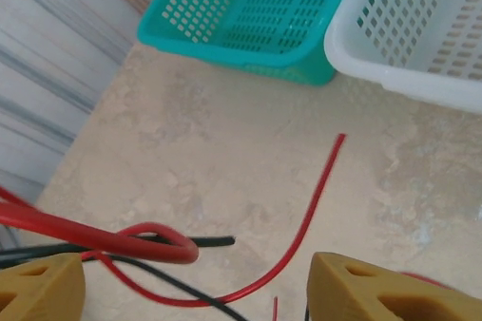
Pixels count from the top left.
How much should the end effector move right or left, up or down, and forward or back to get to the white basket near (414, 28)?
You'd move 19.7 centimetres to the right, 0.7 centimetres up and 27.9 centimetres forward.

